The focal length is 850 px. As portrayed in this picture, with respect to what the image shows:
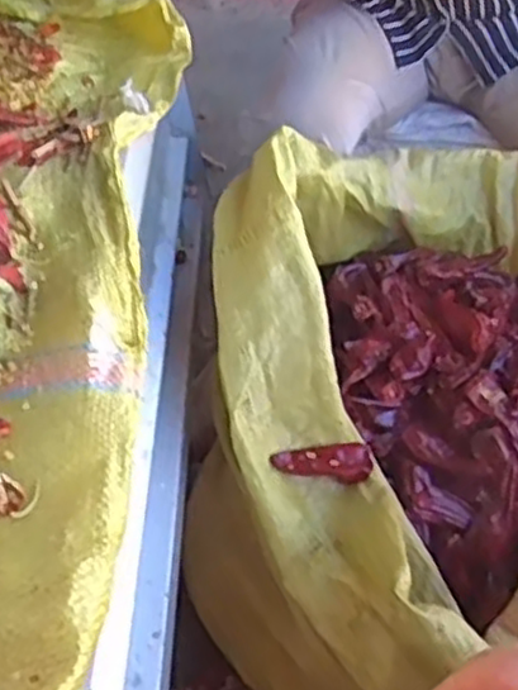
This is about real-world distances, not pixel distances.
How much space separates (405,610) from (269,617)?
0.243 metres

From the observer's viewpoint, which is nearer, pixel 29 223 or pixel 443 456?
pixel 29 223

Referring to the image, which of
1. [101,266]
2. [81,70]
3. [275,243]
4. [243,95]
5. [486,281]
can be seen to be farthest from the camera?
[243,95]

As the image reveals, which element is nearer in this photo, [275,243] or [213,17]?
[275,243]

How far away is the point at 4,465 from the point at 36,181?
8.96 inches

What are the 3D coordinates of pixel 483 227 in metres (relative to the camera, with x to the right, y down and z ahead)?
(0.262, -0.137, 0.976)

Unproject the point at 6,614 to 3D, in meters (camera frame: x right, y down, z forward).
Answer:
(-0.103, 0.110, 0.358)

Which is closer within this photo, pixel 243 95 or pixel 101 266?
pixel 101 266

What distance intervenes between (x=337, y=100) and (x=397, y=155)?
9.1cm

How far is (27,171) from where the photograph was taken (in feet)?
1.889

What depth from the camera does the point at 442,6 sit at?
1.014 m

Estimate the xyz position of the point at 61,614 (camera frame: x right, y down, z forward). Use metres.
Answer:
(-0.079, 0.108, 0.354)

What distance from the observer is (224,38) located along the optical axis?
185.6 cm

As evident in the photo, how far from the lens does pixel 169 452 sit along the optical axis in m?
0.763

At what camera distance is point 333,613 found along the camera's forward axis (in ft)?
2.340

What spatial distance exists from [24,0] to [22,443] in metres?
0.450

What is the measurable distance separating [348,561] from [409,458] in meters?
0.129

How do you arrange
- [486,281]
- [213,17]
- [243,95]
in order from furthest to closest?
1. [213,17]
2. [243,95]
3. [486,281]

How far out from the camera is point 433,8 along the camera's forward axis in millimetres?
1018

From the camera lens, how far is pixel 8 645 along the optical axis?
351mm

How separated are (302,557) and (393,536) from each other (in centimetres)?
9.3

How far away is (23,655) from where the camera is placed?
1.143 ft

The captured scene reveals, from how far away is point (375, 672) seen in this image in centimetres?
69.3
